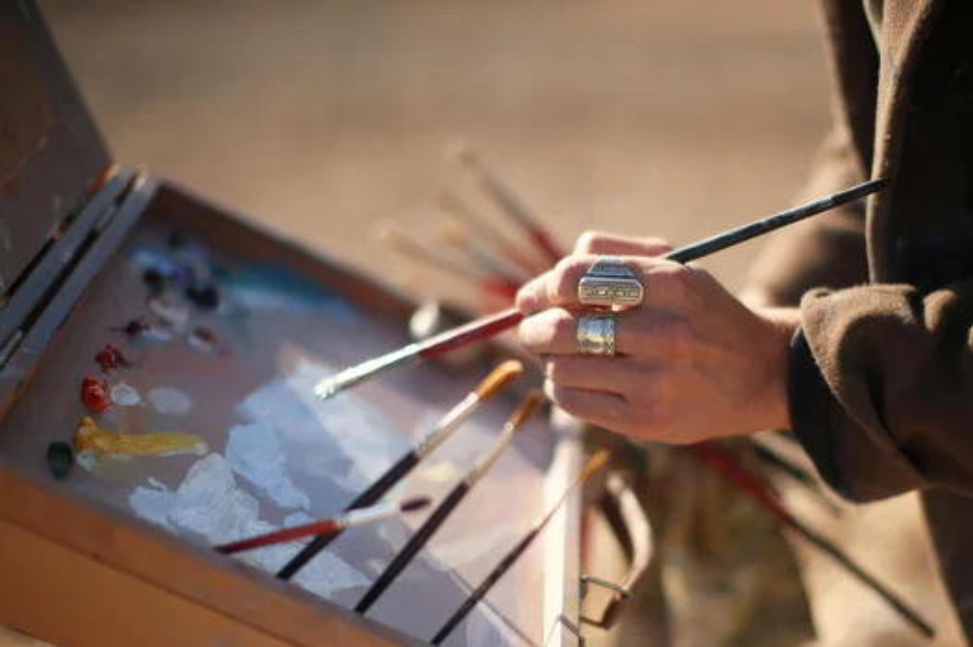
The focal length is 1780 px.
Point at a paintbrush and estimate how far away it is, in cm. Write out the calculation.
Pixel: (515, 317)
Opposite edges: (315, 389), (886, 183)
Apparent size = sqrt((886 - 315)^2 + (389 - 183)^2) = 607 px
Real size: about 27.0 cm
Depth = focal length * real size / apparent size = 1780 * 27.0 / 607 = 79.2 cm
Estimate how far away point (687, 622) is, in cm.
111.4
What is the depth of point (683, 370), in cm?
75.5
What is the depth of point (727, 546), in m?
1.11
